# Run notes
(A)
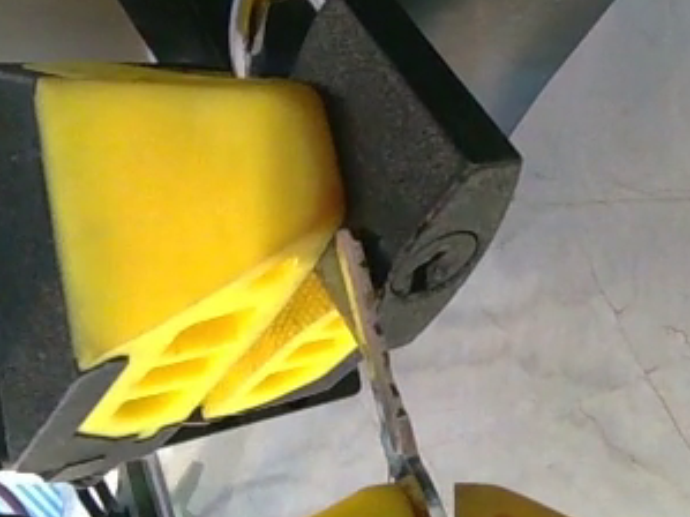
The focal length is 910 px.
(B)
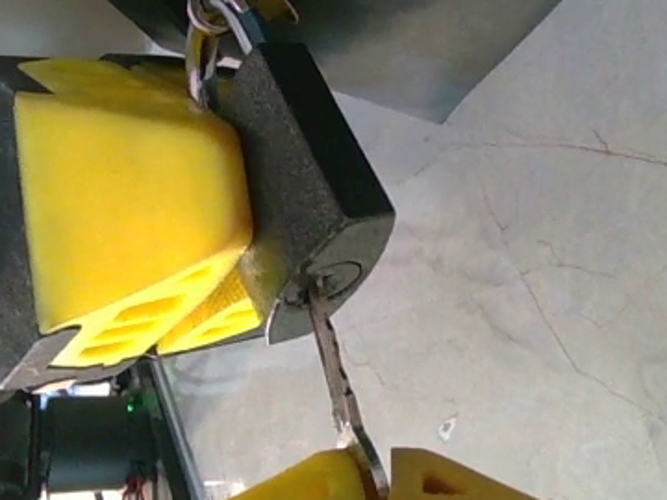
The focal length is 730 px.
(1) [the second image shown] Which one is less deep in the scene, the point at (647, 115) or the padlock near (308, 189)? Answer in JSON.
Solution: {"value": "padlock near (308, 189)"}
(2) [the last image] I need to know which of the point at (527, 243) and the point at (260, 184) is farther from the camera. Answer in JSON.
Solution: {"value": "point at (527, 243)"}
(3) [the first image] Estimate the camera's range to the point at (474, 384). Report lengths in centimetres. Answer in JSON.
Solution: {"value_cm": 22.9}
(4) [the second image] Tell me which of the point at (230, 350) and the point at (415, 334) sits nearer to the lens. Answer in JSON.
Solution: {"value": "point at (415, 334)"}
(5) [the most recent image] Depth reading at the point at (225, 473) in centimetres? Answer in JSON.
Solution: {"value_cm": 37.6}
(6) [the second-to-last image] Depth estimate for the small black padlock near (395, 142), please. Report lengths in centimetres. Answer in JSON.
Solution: {"value_cm": 9.2}
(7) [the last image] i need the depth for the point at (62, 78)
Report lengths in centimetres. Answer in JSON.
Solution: {"value_cm": 11.3}
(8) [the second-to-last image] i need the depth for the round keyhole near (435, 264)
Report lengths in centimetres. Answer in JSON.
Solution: {"value_cm": 9.9}
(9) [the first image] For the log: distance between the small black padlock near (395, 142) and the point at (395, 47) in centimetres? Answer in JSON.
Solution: {"value_cm": 1.0}
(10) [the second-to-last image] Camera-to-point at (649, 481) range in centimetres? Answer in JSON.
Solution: {"value_cm": 16.8}
